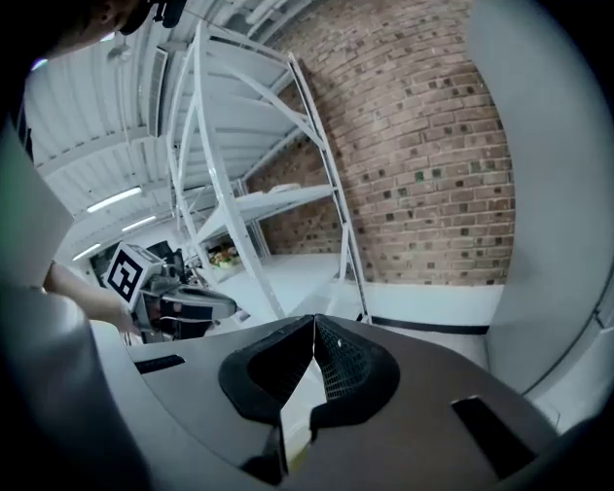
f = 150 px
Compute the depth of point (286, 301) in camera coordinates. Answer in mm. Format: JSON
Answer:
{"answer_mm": 602}
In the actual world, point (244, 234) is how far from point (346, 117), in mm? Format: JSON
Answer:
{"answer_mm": 807}
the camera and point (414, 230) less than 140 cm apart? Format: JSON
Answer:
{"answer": true}
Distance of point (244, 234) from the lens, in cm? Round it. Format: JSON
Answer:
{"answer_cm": 37}
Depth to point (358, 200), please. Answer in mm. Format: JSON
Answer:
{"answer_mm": 797}
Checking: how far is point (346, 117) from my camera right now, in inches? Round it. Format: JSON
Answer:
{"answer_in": 25}
